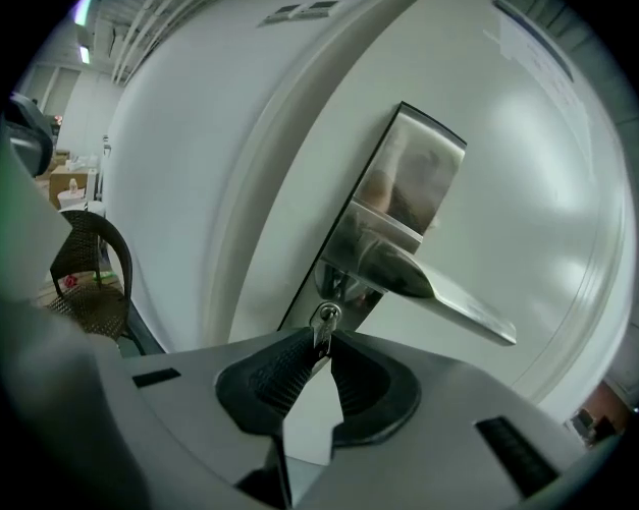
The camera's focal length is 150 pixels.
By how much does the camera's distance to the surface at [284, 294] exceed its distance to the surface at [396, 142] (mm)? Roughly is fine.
About 57 mm
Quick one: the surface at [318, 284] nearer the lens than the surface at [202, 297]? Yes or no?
Yes
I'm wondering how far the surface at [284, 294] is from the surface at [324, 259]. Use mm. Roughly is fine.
About 59 mm
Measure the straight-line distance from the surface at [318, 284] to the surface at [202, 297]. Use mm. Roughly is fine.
About 285 mm
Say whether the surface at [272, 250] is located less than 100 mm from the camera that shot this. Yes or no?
No
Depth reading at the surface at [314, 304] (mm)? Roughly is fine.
About 137 mm
